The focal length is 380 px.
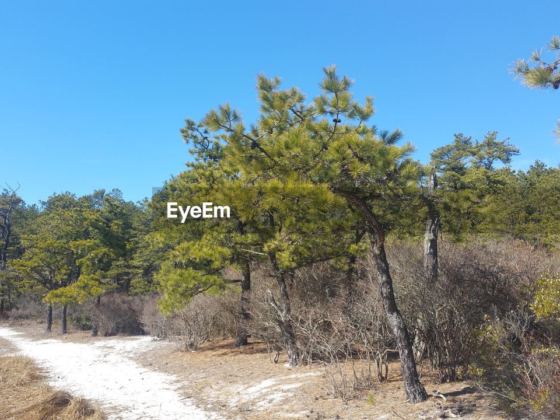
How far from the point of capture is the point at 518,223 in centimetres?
2647

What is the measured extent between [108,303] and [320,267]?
14893 mm

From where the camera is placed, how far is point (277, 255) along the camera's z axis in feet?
28.8

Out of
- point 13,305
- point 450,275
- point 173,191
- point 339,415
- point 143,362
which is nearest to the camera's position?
point 339,415

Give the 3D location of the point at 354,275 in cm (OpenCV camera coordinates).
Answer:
(191, 169, 988)

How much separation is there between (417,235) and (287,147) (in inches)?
253

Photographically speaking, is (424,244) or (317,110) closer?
(317,110)

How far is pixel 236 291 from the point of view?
487 inches

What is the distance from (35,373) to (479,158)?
46.8 metres

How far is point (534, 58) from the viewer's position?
5.43 metres

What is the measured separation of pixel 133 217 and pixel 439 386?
3279 cm

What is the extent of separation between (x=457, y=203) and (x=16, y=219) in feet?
150

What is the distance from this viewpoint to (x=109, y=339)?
1749cm

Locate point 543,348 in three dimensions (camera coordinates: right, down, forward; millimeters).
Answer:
(3013, 1583, 4479)

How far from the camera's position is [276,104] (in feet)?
20.0

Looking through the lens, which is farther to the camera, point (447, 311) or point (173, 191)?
point (173, 191)

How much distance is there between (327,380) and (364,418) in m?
1.95

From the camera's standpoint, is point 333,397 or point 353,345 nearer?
point 333,397

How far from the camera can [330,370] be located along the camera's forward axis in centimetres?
736

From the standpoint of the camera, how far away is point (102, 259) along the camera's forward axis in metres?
23.6

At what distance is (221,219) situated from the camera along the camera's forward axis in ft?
37.9

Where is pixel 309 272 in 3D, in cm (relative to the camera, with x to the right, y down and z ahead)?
(79, 170, 1036)

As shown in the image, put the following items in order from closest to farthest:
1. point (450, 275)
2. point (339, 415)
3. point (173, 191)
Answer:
point (339, 415) → point (450, 275) → point (173, 191)
